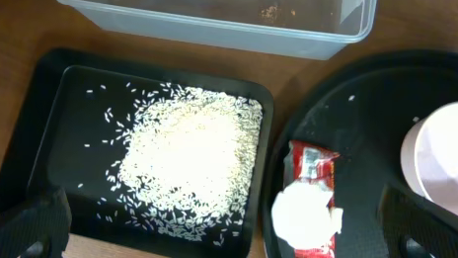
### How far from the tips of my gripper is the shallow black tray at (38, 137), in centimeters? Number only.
35.5

